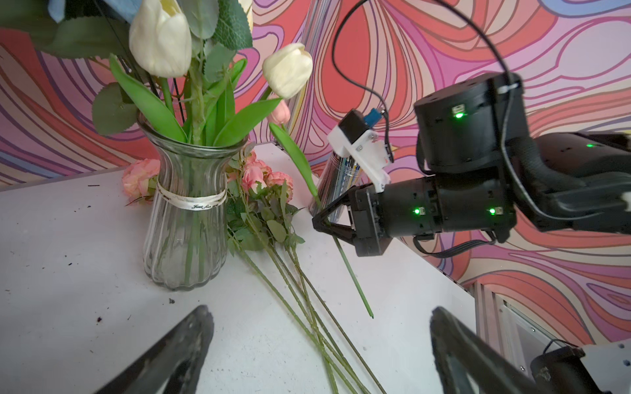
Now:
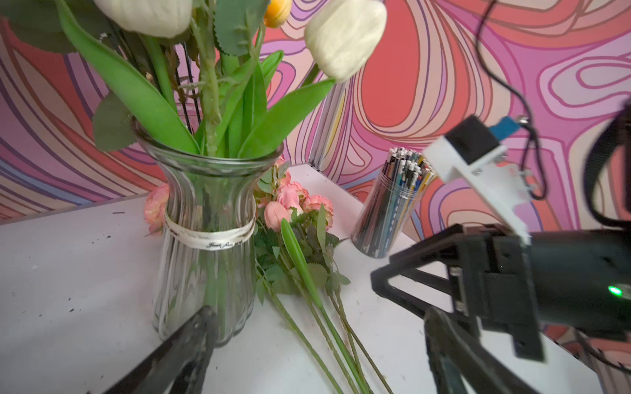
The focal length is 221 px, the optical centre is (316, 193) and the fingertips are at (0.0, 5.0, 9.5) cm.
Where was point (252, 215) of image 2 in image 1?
[225, 186]
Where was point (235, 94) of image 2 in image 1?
[212, 102]
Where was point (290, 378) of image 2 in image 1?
[255, 306]
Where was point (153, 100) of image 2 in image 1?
[160, 109]
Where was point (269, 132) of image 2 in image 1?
[238, 127]
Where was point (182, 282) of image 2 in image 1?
[171, 236]
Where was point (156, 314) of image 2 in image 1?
[147, 264]
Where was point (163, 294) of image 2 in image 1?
[155, 247]
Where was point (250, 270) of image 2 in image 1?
[223, 230]
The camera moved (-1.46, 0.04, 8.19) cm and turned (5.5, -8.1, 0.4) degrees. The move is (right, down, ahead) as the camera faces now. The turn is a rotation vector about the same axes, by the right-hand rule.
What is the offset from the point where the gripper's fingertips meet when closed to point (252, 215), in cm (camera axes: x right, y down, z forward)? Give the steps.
Match in image 1: (225, 186)
Lens distortion: small
Corrected for the turn = (225, 186) rotated by (-5.5, 8.1, -0.4) degrees = (260, 208)
Shift in x = 260 - 252 = 8 px, too small to triangulate
Depth ~ 19.6 cm
Right of the camera ~ -5.7 cm
Down from the camera ~ 1.8 cm
From the fingertips = (right, down, depth) - fingertips = (-5.7, 1.8, 19.6) - (0.0, 5.0, 9.5) = (-5.7, -3.2, 10.1) cm
Between the fingers? no
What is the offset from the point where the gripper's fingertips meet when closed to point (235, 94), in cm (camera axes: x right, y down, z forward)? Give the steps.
Match in image 1: (212, 102)
Lens distortion: small
Corrected for the turn = (212, 102) rotated by (-5.5, 8.1, -0.4) degrees = (250, 131)
Shift in y = 131 - 94 = 37 px
Pixels from centre = 131 - 193 = -62 px
Depth = (focal length * move down - pixels from centre * move ahead) / shift = (221 * 0.04 - (-62) * 8.19) / 37 = (8.84 - (-507.78)) / 37 = 516.62 / 37 = 14.0 cm
Right of the camera ~ -5.2 cm
Down from the camera ~ -5.9 cm
From the fingertips = (right, down, depth) - fingertips = (-5.2, -5.9, 14.0) - (0.0, 5.0, 9.5) = (-5.2, -10.9, 4.5) cm
Between the fingers? no
